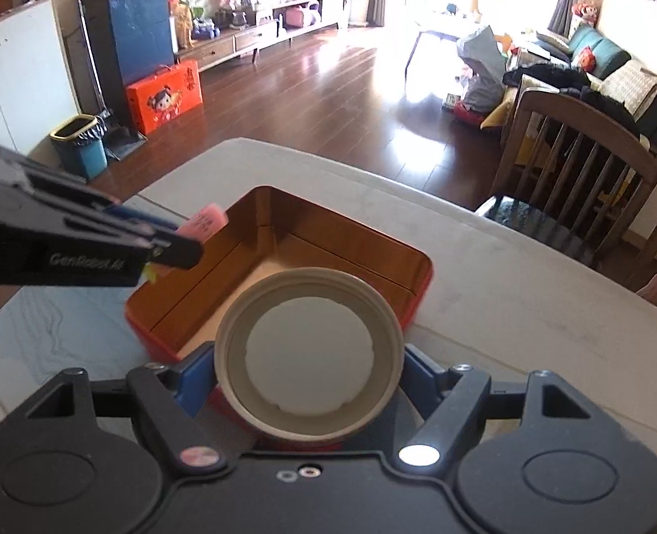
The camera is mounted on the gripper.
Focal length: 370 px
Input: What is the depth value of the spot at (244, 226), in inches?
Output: 14.0 in
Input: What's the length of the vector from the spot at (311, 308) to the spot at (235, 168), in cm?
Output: 38.2 cm
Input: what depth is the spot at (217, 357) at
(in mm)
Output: 121 mm
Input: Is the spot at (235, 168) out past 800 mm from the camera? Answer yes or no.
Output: no
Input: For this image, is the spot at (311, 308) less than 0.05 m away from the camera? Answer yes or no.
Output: no
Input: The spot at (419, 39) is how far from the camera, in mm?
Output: 2582 mm
